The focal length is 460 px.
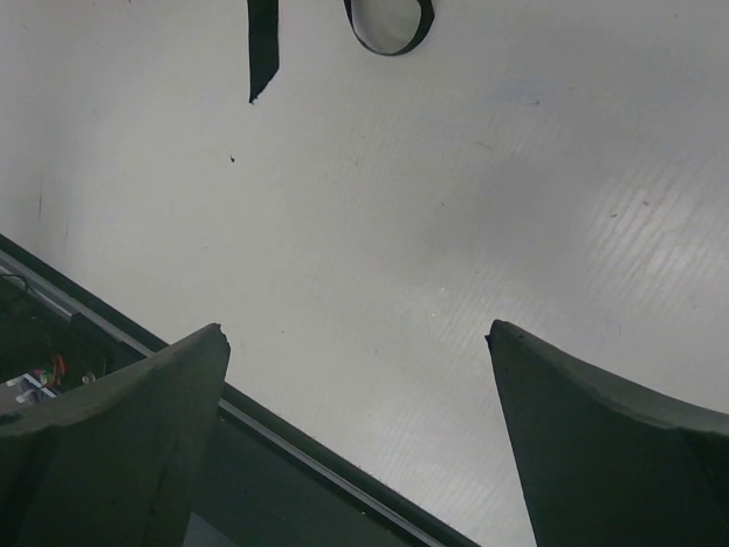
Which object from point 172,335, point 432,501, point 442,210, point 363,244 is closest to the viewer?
point 442,210

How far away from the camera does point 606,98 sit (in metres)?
0.245

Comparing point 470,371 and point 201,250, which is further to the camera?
point 201,250

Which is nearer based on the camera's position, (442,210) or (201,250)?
(442,210)

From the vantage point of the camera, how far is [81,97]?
396 mm

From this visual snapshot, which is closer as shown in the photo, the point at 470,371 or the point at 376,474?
the point at 470,371

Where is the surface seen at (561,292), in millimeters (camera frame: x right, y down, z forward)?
(120, 11, 279)

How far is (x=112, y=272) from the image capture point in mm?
434

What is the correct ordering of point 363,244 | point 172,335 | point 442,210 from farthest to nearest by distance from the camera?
point 172,335 > point 363,244 > point 442,210

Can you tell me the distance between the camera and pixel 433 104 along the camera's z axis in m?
0.281

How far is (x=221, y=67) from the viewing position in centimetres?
33.3

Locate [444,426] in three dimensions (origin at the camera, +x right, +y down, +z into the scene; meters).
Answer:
(0.058, 0.113, 0.334)

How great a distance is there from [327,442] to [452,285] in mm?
178

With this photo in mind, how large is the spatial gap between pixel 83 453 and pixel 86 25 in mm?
424

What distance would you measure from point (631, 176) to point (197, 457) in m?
0.252

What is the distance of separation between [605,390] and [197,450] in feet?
0.328

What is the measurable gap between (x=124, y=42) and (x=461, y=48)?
0.272 m

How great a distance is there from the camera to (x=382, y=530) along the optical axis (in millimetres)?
378

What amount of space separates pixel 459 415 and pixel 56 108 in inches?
17.22

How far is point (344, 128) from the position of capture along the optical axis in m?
0.308

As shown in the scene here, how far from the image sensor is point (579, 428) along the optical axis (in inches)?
3.51

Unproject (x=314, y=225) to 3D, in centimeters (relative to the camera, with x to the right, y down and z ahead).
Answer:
(-3.7, -3.5, 33.5)

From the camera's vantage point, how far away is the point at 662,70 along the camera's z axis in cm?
23.3
